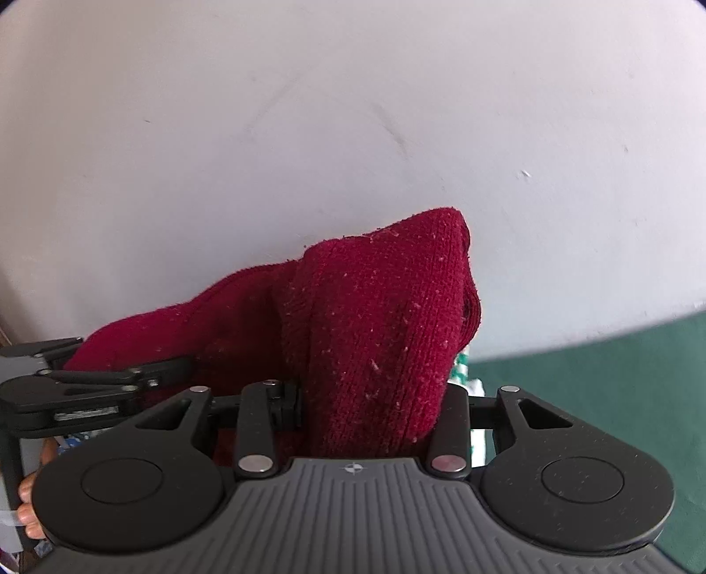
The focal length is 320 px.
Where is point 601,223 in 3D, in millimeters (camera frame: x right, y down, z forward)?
(219, -54, 231)

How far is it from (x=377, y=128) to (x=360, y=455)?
8.77 inches

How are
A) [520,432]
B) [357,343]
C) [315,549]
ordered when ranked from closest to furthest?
[315,549] < [520,432] < [357,343]

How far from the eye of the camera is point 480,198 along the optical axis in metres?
0.248

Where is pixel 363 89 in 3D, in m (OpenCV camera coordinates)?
(0.004, -0.143, 0.212)

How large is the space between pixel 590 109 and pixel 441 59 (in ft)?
0.404

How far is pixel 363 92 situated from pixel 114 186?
0.299m

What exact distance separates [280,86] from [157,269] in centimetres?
27.8

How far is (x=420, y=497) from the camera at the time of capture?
0.046 m

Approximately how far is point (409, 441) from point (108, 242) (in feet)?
1.491

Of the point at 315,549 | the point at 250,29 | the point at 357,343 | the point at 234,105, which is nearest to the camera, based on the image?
the point at 315,549

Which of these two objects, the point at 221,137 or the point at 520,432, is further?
the point at 221,137

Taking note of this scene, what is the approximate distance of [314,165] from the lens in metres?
0.257

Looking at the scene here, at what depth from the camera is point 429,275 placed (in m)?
0.090

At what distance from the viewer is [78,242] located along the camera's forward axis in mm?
358

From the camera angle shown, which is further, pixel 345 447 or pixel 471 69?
pixel 471 69

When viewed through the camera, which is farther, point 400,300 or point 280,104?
point 280,104

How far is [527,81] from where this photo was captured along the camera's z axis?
7.13 inches

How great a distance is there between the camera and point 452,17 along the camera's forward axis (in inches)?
6.47

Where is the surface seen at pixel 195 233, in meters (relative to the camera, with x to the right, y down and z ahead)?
(-0.174, -0.054, 0.320)

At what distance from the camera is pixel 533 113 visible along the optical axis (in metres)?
0.195

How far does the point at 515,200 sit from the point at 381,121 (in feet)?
0.408

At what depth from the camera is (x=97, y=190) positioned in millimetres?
297
